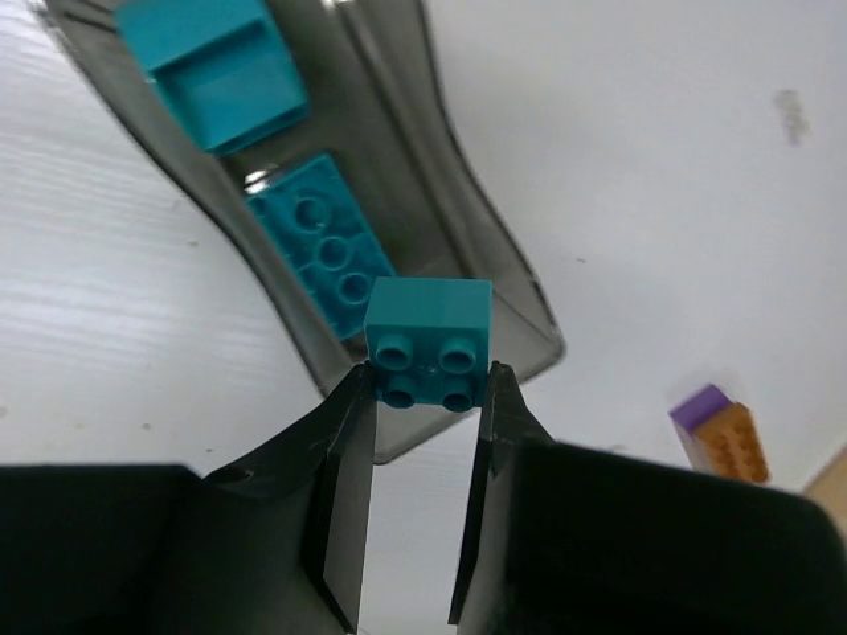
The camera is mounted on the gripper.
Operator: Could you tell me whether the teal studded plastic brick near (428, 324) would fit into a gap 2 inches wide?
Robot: yes
